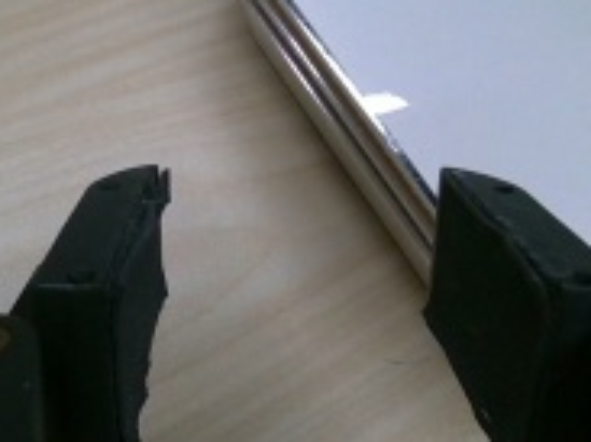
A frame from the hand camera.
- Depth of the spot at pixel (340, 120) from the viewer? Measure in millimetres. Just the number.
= 158
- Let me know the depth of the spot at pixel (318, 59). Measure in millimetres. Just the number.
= 155
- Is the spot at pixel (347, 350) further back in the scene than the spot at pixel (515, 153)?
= no
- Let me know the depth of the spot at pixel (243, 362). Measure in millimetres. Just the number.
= 148
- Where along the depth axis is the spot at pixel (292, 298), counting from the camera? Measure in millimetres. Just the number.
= 158
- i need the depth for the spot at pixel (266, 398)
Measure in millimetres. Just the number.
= 146
